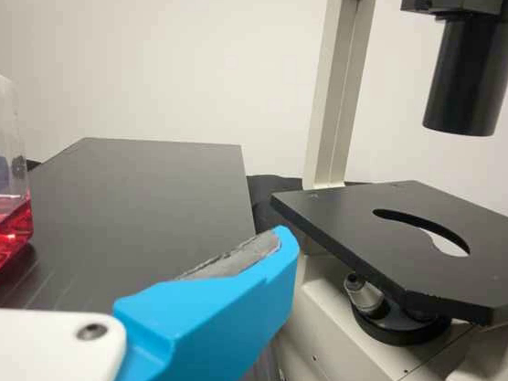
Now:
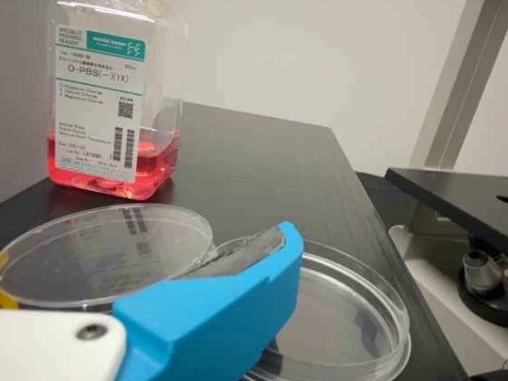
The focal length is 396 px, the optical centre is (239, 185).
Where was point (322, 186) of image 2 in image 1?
[206, 224]
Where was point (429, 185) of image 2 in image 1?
[310, 210]
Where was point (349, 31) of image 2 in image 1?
[256, 42]
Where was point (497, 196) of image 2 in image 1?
[374, 212]
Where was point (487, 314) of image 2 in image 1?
[378, 334]
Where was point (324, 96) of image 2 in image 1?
[243, 108]
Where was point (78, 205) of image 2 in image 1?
out of view
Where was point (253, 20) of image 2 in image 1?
[159, 40]
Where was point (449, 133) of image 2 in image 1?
[331, 149]
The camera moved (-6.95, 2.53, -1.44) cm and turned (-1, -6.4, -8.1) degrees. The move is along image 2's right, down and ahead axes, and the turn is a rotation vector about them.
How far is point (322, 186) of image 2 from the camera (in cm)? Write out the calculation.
Same point in image 1: (206, 224)
Lens distortion: small
With the camera's turn undone = (206, 224) rotated by (1, 6.4, 8.1) degrees = (246, 215)
Disparity in x = 246 - 322 = -76 px
Pixels from centre = 246 - 239 = 7 px
Depth = (focal length × move right - pixels from centre × move ahead) / disparity = (396 × (-6.95) - 7 × (-1.44)) / (-76) = (-2752.2 - (-10.08)) / (-76) = -2742.12 / (-76) = 36.1 cm
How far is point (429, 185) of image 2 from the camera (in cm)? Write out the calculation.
Same point in image 1: (310, 210)
Lens distortion: small
With the camera's turn undone = (310, 210) rotated by (1, 6.4, 8.1) degrees = (353, 217)
Disparity in x = 353 - 429 = -76 px
Pixels from centre = 353 - 239 = 114 px
Depth = (focal length × move right - pixels from centre × move ahead) / disparity = (396 × (-6.95) - 114 × (-1.44)) / (-76) = (-2752.2 - (-164.16)) / (-76) = -2588.04 / (-76) = 34.1 cm
